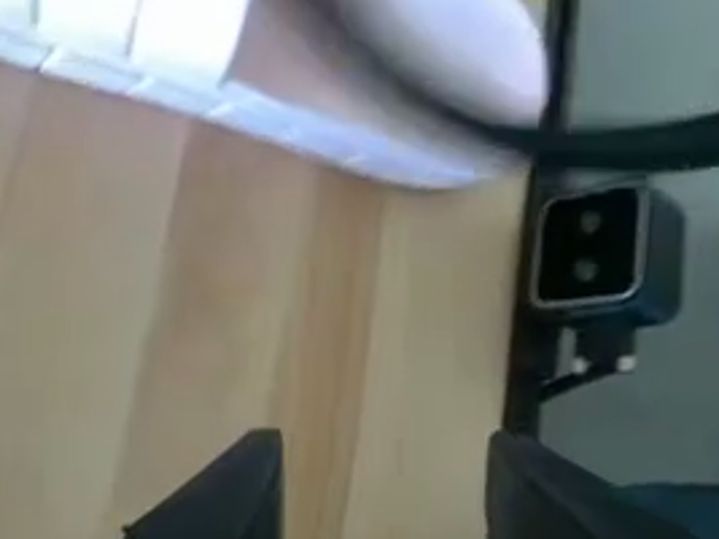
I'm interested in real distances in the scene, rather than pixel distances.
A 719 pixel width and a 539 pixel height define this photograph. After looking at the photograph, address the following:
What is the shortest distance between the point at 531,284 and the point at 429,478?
0.08 meters

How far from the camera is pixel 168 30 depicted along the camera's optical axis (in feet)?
0.73

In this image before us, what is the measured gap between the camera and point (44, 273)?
249mm

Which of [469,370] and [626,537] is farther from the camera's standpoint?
[469,370]

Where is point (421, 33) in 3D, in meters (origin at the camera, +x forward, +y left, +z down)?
(0.324, -0.022, -0.085)

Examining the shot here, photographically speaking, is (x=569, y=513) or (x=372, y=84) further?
(x=372, y=84)

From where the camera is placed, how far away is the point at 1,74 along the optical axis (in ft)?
0.82

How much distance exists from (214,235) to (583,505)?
0.22m

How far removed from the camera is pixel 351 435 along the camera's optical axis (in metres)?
0.29

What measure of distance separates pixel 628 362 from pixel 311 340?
0.383 ft

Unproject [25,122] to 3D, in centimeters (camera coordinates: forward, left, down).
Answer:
(25.4, 9.9, -4.3)

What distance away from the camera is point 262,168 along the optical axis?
292 millimetres

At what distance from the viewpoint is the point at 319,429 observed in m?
0.28

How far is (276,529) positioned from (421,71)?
25.2 cm

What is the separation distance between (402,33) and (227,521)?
0.27m

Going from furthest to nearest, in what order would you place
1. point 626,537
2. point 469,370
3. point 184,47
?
point 469,370, point 184,47, point 626,537

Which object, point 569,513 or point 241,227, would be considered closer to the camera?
point 569,513

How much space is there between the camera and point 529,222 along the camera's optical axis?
0.35 m

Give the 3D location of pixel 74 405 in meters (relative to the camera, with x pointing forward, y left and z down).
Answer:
(0.247, 0.083, 0.039)

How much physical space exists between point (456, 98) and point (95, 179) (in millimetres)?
141

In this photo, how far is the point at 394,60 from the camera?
316 mm

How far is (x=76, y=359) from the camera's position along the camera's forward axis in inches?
9.84

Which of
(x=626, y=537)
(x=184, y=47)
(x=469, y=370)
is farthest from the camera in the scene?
(x=469, y=370)
